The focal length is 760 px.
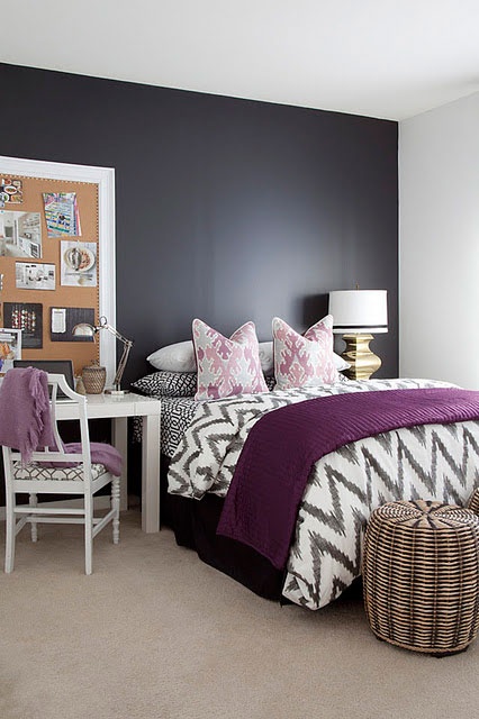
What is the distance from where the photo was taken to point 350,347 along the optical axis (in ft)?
16.5

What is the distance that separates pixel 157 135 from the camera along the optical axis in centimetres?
456

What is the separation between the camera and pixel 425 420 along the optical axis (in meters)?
2.89

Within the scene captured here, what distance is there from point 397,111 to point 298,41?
59.5 inches

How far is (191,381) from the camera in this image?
4.23m

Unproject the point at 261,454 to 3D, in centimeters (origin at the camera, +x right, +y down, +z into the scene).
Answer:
(8, 36, 291)

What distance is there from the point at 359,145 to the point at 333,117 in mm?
273

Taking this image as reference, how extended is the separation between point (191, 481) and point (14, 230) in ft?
6.13

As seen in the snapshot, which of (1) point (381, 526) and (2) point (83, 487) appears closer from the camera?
(1) point (381, 526)

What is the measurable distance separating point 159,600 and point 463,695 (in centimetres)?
121

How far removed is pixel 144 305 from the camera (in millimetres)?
4551

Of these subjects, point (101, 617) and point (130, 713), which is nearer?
point (130, 713)

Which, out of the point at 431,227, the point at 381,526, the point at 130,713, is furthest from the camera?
the point at 431,227

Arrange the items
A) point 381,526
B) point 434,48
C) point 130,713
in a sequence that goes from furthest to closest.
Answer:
point 434,48
point 381,526
point 130,713

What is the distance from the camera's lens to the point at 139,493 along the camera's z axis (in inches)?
178

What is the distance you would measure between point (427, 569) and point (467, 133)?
131 inches

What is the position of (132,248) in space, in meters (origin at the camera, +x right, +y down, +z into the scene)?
(-0.64, -0.66, 4.51)

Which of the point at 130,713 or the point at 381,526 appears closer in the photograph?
the point at 130,713

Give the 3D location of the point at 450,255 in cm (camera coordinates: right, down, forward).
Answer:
(139, -69, 502)

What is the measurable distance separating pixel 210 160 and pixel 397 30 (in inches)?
56.5

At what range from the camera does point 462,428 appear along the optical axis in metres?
3.00

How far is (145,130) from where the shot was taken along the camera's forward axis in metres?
4.53

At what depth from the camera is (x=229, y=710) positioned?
82.6 inches
